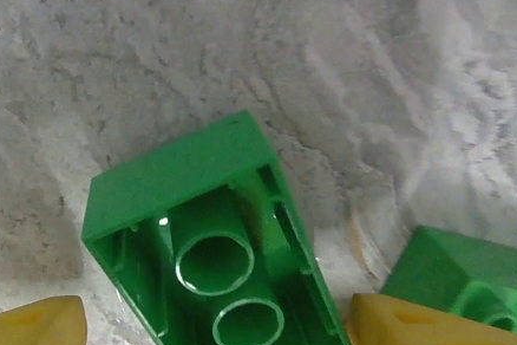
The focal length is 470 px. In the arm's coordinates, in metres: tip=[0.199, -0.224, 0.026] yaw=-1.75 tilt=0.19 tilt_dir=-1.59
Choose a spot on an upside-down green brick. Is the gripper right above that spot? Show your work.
Upside-down green brick: pixel (213, 261)
Where the gripper would land: (213, 318)
Offset right in the picture ≈ 0.000 m
Offset up in the picture ≈ 0.017 m
Picture right, in the arm's axes = (cos(yaw), sin(yaw)) = (cos(-1.75), sin(-1.75)) = (-0.178, -0.984)
Picture up, in the arm's axes = (-sin(yaw), cos(yaw)) = (0.984, -0.178)
Move = offset right · picture right + offset up · picture up = 0.000 · (-0.178, -0.984) + 0.017 · (0.984, -0.178) = (0.017, -0.003) m
New position = tip + move = (0.199, -0.224) + (0.017, -0.003) = (0.216, -0.227) m
Distance to move = √(0.017² + (-0.003)²) = 0.017 m
Lined up (within 0.02 m)? 0.017 < 0.02, so yes
